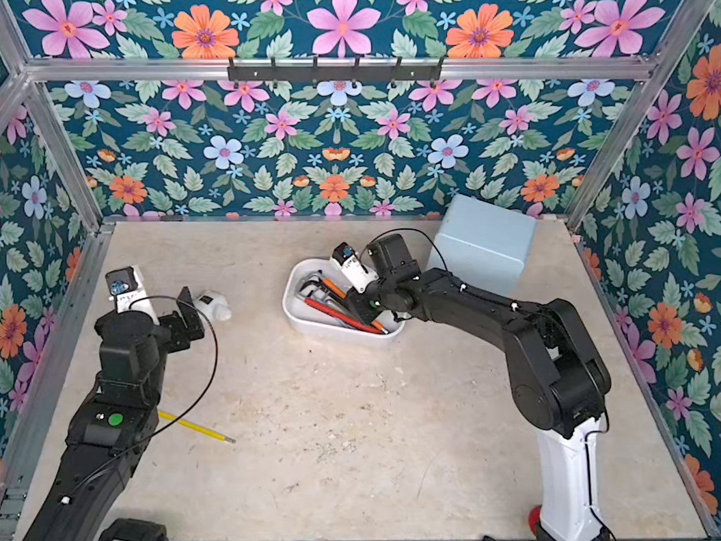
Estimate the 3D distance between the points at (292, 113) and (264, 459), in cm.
68.1
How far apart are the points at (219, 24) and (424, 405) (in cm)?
78.7
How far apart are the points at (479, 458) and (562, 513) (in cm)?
24.2
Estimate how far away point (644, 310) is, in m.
1.019
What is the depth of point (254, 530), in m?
0.802
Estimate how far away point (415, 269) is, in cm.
81.7
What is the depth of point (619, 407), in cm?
93.1
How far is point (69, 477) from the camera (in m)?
0.503
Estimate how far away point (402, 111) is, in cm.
105.0
